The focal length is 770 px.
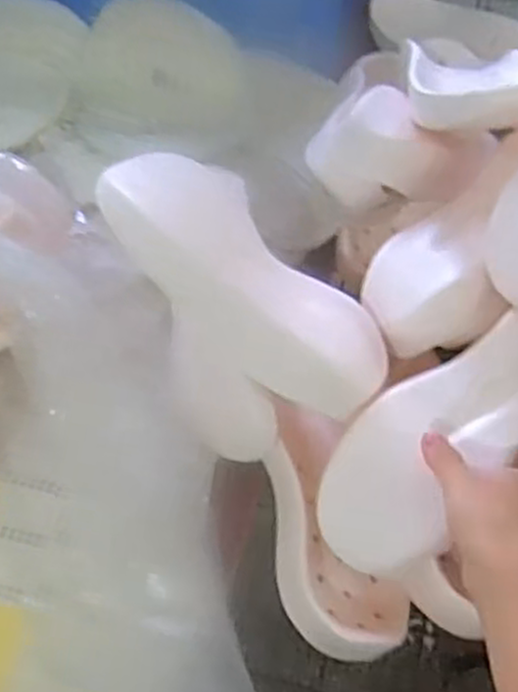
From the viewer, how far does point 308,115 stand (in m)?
0.81

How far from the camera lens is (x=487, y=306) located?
1.944 feet

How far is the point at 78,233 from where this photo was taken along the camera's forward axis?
75.1 centimetres

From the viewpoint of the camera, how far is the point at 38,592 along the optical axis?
1.926ft

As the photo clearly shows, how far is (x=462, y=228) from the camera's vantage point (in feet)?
1.98

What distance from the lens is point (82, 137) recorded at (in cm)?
83.1

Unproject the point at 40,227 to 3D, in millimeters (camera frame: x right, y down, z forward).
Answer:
(-202, -109, 712)

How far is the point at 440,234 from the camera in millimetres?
620

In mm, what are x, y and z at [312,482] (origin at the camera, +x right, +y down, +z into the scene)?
(41, 104, 586)

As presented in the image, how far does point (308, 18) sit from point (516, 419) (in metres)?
0.50

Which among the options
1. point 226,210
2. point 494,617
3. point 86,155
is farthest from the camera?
point 86,155

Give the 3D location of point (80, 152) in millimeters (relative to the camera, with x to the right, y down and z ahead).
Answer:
(-188, -203, 815)

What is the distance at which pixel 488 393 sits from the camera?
1.855 ft

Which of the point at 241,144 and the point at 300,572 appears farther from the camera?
the point at 241,144

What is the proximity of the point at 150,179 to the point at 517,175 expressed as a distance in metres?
0.28

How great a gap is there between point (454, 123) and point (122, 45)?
42.2 centimetres

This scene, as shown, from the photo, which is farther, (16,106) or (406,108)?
(16,106)

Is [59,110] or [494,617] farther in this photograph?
[59,110]

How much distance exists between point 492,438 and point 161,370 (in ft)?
0.93

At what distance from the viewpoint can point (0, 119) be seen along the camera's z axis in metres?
0.83

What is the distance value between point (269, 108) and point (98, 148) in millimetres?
185

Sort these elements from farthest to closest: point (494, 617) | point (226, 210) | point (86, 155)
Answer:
point (86, 155) > point (226, 210) > point (494, 617)

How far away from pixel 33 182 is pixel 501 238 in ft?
1.43
